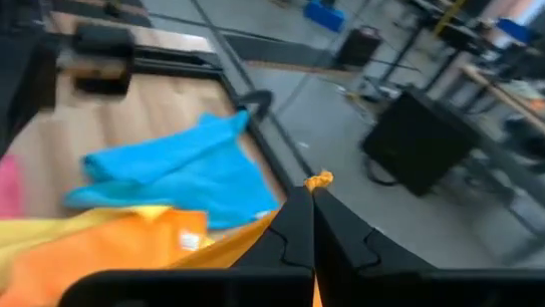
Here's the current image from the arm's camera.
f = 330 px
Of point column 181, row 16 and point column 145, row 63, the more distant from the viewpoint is point column 181, row 16.
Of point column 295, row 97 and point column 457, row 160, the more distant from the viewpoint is point column 295, row 97.
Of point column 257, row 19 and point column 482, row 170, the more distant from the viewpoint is point column 257, row 19.
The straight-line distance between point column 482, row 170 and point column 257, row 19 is 2.65 m.
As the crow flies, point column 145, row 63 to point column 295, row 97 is 2.14 m.
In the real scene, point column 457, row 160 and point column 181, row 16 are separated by 2.50 m, point to point.
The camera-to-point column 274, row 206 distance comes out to 0.52 m.
